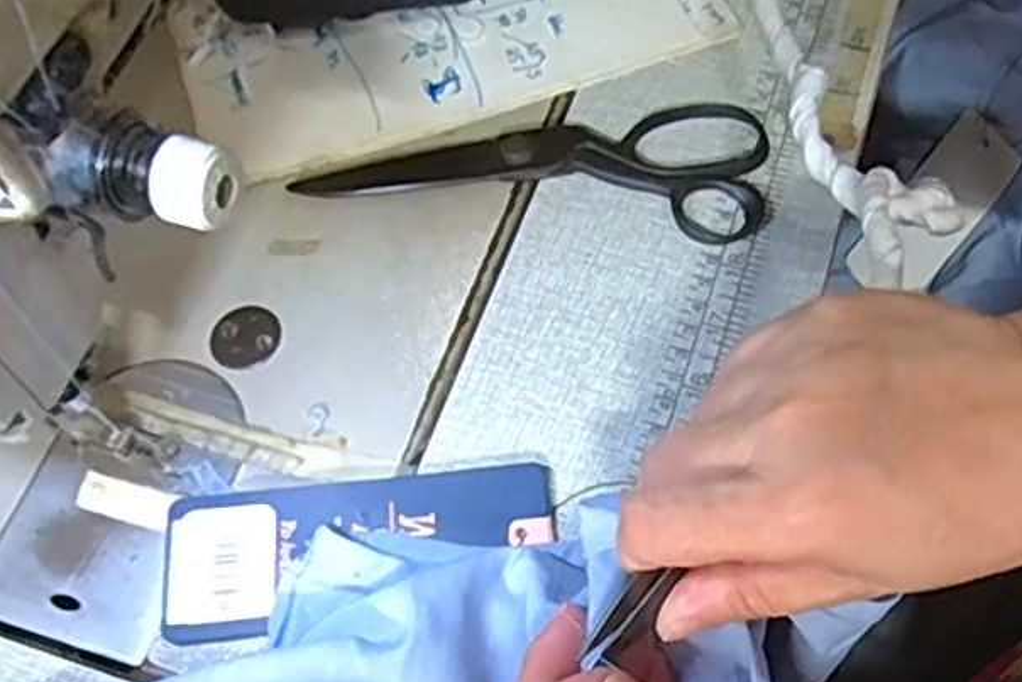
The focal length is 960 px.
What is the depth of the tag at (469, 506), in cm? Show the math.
Edges: (163, 575), (555, 530)
True size across the view ≈ 12.4 cm
Size in pixels = √((555 - 163)² + (575 - 530)²) = 395 px
Depth = focal length · true size / size in pixels = 960 · 12.4 / 395 = 30.1 cm
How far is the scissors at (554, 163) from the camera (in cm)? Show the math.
Edges: (287, 187), (757, 187)
True size across the view ≈ 17.7 cm
Size in pixels = 757 - 287 = 470 px
Depth = focal length · true size / size in pixels = 960 · 17.7 / 470 = 36.2 cm
